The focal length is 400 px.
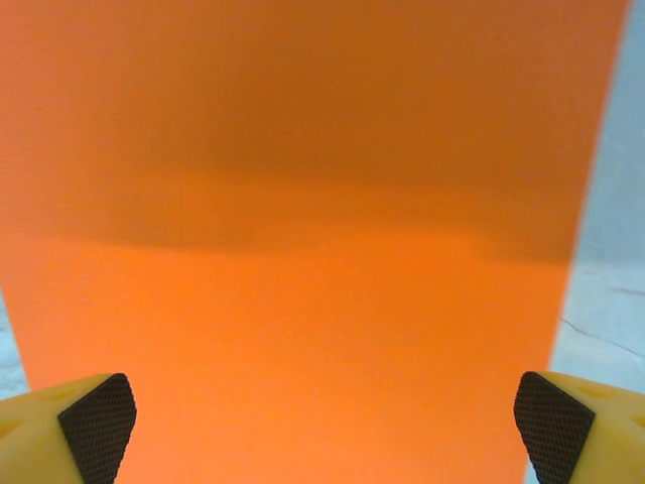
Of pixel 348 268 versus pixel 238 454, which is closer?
pixel 348 268

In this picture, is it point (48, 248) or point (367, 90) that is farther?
point (48, 248)

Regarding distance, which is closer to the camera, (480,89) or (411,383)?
(480,89)

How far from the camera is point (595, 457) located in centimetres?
6.7

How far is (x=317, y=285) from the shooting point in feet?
0.424

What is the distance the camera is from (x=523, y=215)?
118 millimetres

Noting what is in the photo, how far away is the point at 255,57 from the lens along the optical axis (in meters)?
0.108

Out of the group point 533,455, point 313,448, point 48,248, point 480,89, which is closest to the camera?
point 533,455

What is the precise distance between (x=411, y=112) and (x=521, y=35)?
0.033 meters

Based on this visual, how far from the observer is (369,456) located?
152mm

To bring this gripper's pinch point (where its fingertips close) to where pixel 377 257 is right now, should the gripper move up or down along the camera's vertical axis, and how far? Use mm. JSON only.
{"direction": "up", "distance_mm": 31}

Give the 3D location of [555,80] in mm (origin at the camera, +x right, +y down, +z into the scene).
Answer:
(64, -44, 105)

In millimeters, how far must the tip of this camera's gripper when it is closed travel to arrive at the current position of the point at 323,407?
58

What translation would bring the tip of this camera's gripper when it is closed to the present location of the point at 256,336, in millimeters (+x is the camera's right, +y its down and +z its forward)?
(-23, -3, 44)

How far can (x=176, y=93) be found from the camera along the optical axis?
112 millimetres

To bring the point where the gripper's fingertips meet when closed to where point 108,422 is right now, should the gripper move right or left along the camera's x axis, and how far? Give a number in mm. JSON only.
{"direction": "left", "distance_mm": 46}

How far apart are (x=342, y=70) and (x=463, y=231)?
0.193ft

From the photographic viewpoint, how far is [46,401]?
7.5 cm

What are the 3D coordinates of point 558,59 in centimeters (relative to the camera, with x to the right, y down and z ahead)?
(6.4, -4.8, 10.4)

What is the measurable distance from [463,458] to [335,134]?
5.07 inches

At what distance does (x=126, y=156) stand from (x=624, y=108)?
0.142 metres

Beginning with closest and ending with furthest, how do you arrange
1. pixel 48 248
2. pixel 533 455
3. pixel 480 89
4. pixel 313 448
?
pixel 533 455 < pixel 480 89 < pixel 48 248 < pixel 313 448

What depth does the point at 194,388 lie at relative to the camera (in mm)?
146

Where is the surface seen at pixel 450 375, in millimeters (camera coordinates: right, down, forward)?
(46, 46, 138)

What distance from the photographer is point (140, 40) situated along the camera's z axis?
10.8 centimetres

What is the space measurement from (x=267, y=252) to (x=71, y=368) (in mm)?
90

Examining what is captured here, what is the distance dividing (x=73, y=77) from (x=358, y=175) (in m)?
0.087
